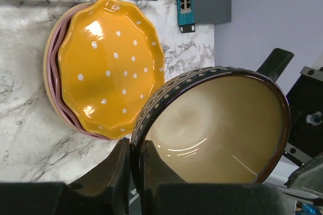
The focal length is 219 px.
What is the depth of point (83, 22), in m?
0.268
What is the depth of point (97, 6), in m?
0.270
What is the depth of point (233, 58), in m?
0.766
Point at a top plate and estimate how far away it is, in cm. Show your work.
Pixel: (109, 66)
Edge pixels: (85, 129), (135, 6)
Span in pixels = sqrt((135 - 85)^2 + (129 - 6)^2) = 133 px
Actual span ≈ 19.2 cm
Distance = focal length * actual span / span in pixels = 219 * 19.2 / 133 = 31.6 cm
